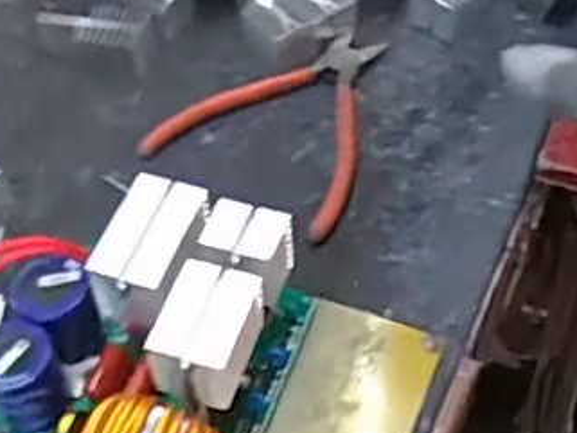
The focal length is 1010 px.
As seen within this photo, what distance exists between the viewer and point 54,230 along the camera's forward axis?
0.53m

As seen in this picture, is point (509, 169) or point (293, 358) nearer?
point (293, 358)

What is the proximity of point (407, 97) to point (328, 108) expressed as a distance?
4.6 cm

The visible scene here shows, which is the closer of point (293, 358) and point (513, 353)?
point (293, 358)

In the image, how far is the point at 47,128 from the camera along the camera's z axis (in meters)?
0.58

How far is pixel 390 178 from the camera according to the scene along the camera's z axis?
0.54 m

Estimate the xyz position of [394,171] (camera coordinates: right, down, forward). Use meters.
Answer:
(0.056, -0.024, 0.539)

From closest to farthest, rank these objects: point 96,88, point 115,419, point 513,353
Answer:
point 115,419 → point 96,88 → point 513,353

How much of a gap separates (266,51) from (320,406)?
23.2cm

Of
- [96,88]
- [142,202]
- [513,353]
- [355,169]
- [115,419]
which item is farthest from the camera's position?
[513,353]

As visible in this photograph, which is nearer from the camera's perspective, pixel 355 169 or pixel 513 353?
pixel 355 169

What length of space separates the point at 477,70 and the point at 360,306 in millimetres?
175

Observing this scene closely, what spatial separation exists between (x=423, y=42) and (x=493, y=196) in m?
0.12

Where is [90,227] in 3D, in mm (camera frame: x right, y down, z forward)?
(-106, 6, 540)

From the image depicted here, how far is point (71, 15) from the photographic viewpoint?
0.60 meters

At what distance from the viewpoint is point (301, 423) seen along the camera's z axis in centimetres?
44.5

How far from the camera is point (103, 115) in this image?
58.5cm

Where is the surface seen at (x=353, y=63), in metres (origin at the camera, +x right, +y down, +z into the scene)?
(0.037, -0.087, 0.582)

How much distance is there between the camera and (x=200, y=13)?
1.989 ft

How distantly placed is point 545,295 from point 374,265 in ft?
1.79

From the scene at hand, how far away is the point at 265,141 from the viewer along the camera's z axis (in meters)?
0.56

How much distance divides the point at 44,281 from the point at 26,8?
27.1 cm

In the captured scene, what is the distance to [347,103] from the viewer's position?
566mm
